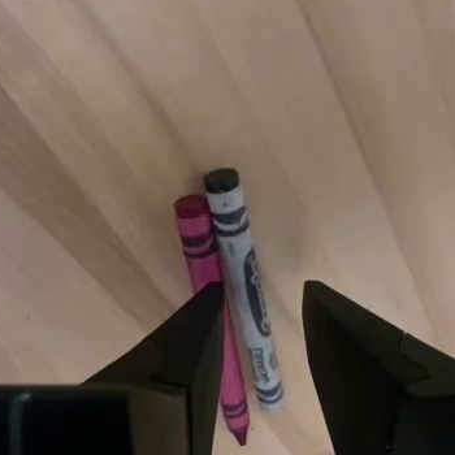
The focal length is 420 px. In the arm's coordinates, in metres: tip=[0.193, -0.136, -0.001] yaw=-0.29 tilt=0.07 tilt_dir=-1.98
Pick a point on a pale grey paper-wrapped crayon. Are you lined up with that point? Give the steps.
Pale grey paper-wrapped crayon: at (246, 285)
Going straight down, the gripper lands at: (265, 289)
Gap right in the image ≈ -0.006 m
Gap up in the image ≈ 0.002 m
Image right, in the arm's axes = (cos(yaw), sin(yaw)) = (cos(-0.29), sin(-0.29)) = (0.958, -0.286)
Image up, in the arm's axes = (-sin(yaw), cos(yaw)) = (0.286, 0.958)
Move = gap right × image right + gap up × image up = -0.006 × (0.958, -0.286) + 0.002 × (0.286, 0.958) = (-0.005, 0.004) m
Goal = tip + move = (0.193, -0.136) + (-0.005, 0.004) = (0.188, -0.132) m
Distance to move = √((-0.005)² + 0.004²) = 0.006 m
Lined up (within 0.02 m)? 0.006 < 0.02, so yes
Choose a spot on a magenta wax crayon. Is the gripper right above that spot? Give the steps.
Magenta wax crayon: at (202, 263)
Going straight down, the gripper lands at: (265, 289)
Gap right in the image ≈ -0.017 m
Gap up in the image ≈ 0.008 m
Image right, in the arm's axes = (cos(yaw), sin(yaw)) = (cos(-0.29), sin(-0.29)) = (0.958, -0.286)
Image up, in the arm's axes = (-sin(yaw), cos(yaw)) = (0.286, 0.958)
Move = gap right × image right + gap up × image up = -0.017 × (0.958, -0.286) + 0.008 × (0.286, 0.958) = (-0.014, 0.013) m
Goal = tip + move = (0.193, -0.136) + (-0.014, 0.013) = (0.179, -0.123) m
Distance to move = √((-0.014)² + 0.013²) = 0.019 m
Lined up (within 0.02 m)? 0.019 < 0.02, so yes
